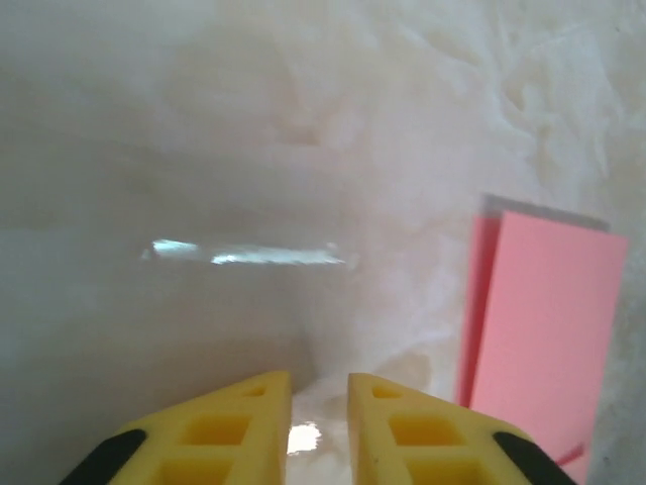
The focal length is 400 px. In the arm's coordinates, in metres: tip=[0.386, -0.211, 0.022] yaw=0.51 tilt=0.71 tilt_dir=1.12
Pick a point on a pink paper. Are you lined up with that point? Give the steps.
Pink paper: pixel (537, 368)
Spot straight below the gripper: (308, 384)
Error right in the picture ≈ 0.106 m
Error up in the picture ≈ -0.018 m (measured parallel to the ground, though from here the point appears above the landing spot)
Picture right, in the arm's axes = (cos(yaw), sin(yaw)) = (cos(0.51), sin(0.51)) = (0.873, 0.488)
Picture up, in the arm's axes = (-sin(yaw), cos(yaw)) = (-0.488, 0.873)
Move = error right × picture right + error up × picture up = 0.106 × (0.873, 0.488) + (-0.018) × (-0.488, 0.873) = (0.101, 0.036) m
Target = tip + move = (0.386, -0.211) + (0.101, 0.036) = (0.487, -0.175) m
Distance to move = √(0.101² + 0.036²) = 0.107 m
Lined up (within 0.02 m)? 0.107 ≥ 0.02, so no
